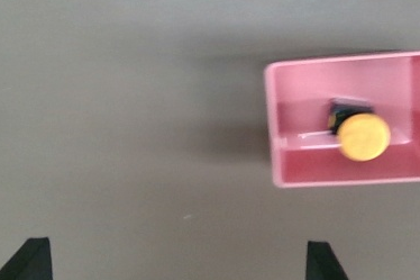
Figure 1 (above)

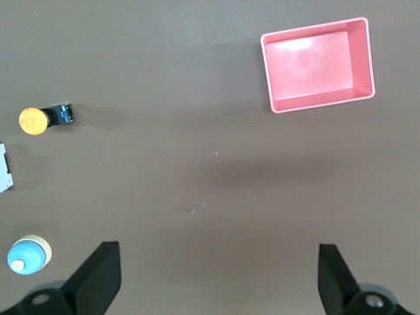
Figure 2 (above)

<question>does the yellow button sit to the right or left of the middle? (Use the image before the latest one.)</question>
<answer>right</answer>
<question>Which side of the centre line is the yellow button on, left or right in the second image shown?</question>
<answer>left</answer>
